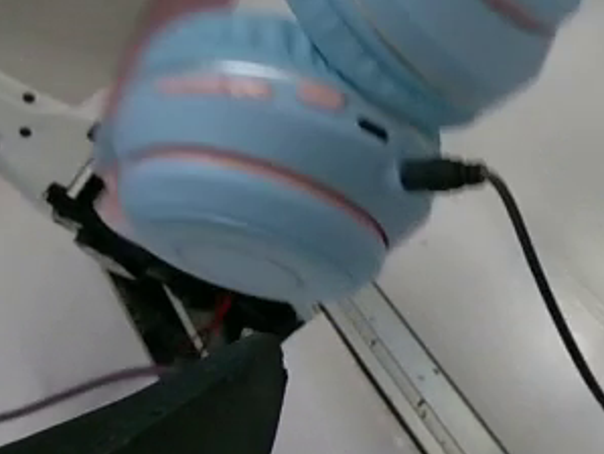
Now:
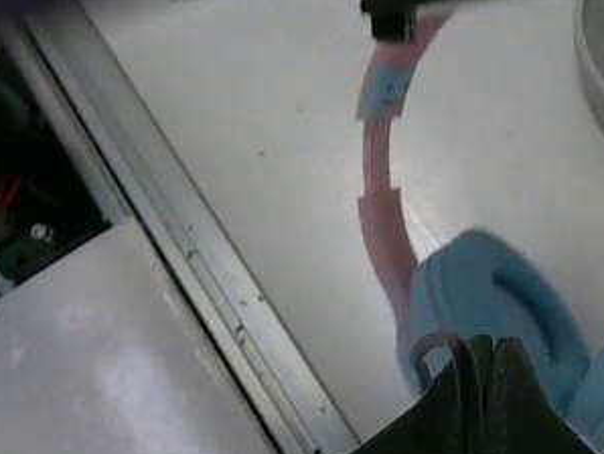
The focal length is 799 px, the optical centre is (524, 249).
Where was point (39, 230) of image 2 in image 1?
[246, 332]
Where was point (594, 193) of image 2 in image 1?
out of view
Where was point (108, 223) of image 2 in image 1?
[301, 322]
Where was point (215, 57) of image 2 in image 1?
hidden
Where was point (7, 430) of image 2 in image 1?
out of view
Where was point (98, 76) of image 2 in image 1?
hidden
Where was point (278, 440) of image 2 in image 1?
out of view
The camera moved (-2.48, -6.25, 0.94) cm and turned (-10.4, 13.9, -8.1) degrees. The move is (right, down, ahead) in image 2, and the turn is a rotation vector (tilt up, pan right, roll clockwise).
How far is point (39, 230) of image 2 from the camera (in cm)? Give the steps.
Same point in image 1: (246, 332)
Lens distortion: too large to triangulate
Depth: about 49.7 cm
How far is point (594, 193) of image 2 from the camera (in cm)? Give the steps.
Same point in image 1: out of view, so can't triangulate
Depth: about 50.2 cm
